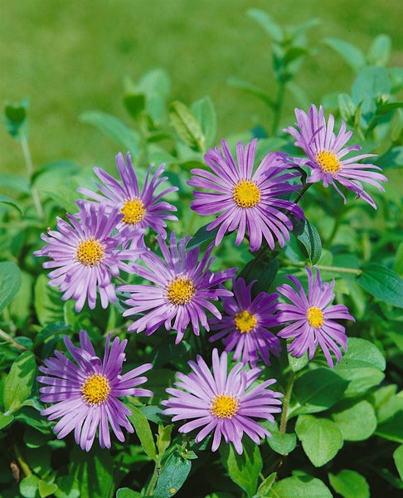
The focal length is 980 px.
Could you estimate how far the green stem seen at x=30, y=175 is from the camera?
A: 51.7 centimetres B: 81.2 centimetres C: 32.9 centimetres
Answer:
A
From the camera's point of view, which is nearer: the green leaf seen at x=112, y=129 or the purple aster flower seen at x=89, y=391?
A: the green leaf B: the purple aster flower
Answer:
B
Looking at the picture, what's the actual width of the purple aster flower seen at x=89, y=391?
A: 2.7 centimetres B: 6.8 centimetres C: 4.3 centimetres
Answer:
C
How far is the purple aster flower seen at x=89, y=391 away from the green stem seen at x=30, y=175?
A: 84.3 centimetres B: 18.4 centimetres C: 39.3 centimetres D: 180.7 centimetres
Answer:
B
